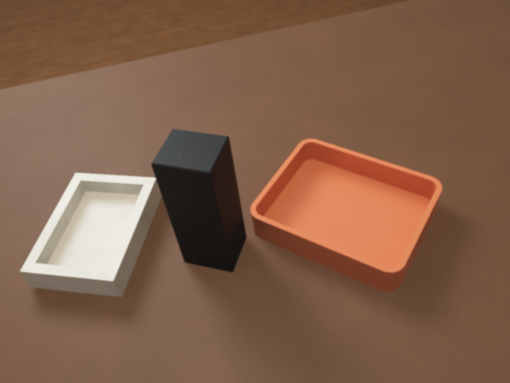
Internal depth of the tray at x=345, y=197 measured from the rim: 0.8 inches
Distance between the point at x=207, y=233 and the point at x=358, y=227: 4.9 inches
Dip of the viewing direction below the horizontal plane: 47°
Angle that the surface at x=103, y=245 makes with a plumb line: 90°
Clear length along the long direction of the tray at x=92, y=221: 3.5 inches
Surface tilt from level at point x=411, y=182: 90°
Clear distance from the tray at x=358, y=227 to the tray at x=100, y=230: 3.5 inches
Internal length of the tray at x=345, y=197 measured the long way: 4.6 inches
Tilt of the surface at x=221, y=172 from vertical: 0°
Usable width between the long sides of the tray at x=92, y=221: 2.3 inches
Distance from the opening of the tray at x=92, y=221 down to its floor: 0.6 inches
